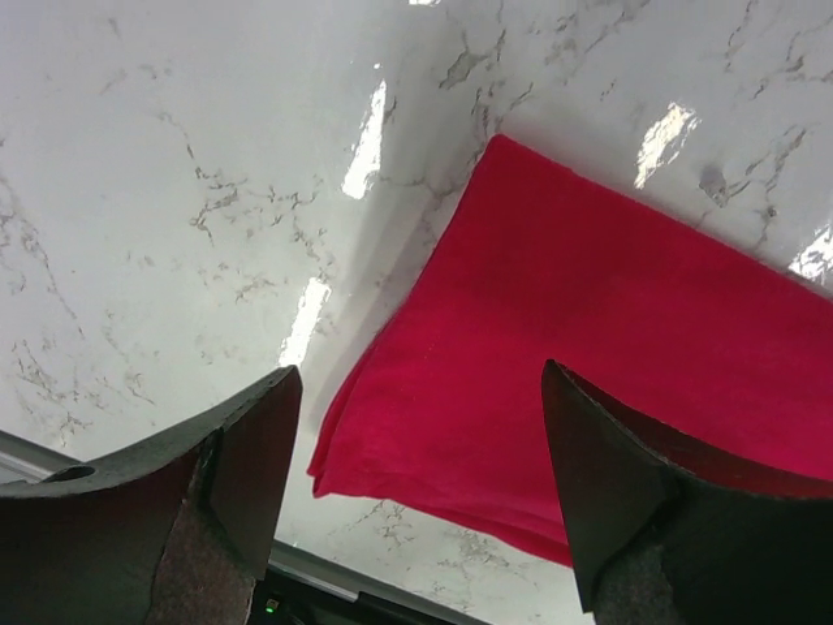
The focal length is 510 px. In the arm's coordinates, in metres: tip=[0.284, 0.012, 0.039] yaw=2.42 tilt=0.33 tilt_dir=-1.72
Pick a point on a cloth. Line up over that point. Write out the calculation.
Cloth: pixel (551, 266)
Going straight down, the gripper lands at: (432, 328)
Error right in the image ≈ 0.035 m
Error up in the image ≈ 0.027 m
Image right, in the arm's axes = (cos(yaw), sin(yaw)) = (cos(2.42), sin(2.42)) = (-0.751, 0.661)
Image up, in the arm's axes = (-sin(yaw), cos(yaw)) = (-0.661, -0.751)
Move = error right × image right + error up × image up = 0.035 × (-0.751, 0.661) + 0.027 × (-0.661, -0.751) = (-0.044, 0.003) m
Goal = tip + move = (0.284, 0.012) + (-0.044, 0.003) = (0.240, 0.015) m
Length of the move = √((-0.044)² + 0.003²) = 0.044 m
Lined up before the move (within 0.02 m)? 0.044 ≥ 0.02, so no
